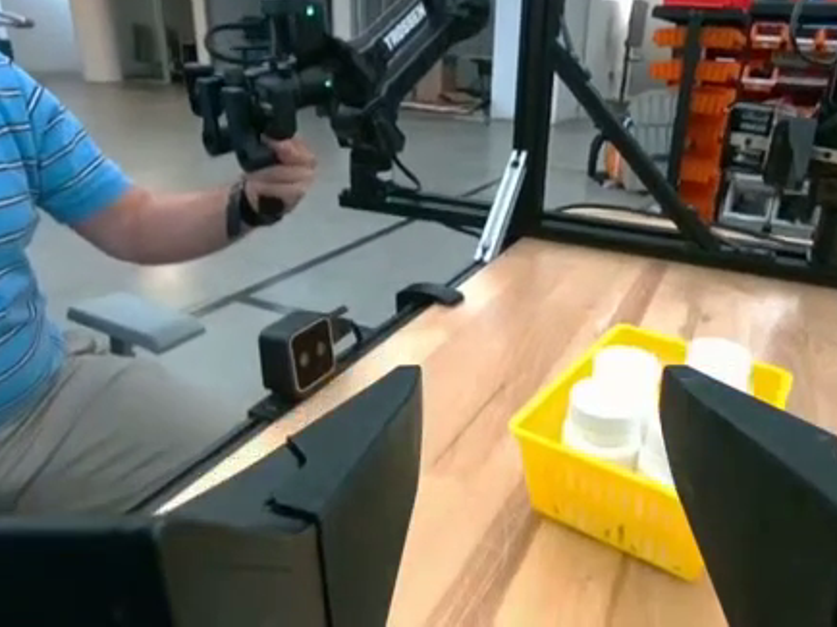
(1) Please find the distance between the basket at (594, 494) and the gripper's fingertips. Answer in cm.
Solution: Right now, the basket at (594, 494) is 21.2 centimeters from the gripper tips.
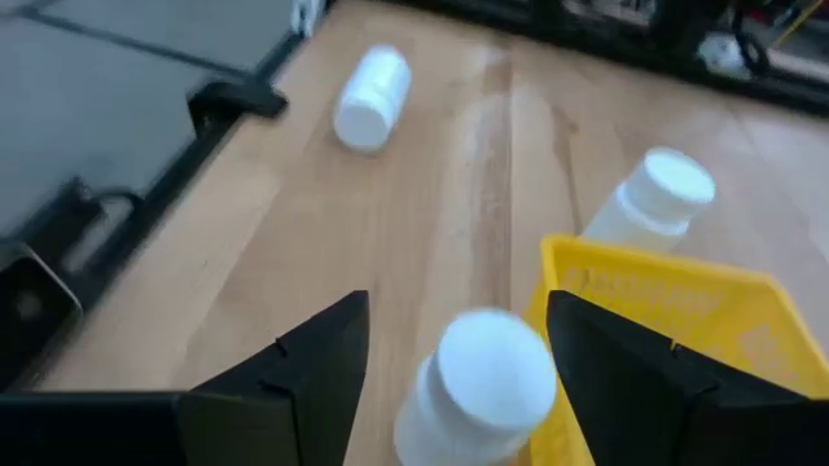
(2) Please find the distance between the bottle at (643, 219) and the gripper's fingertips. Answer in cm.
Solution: Right now, the bottle at (643, 219) is 14.3 centimeters from the gripper tips.
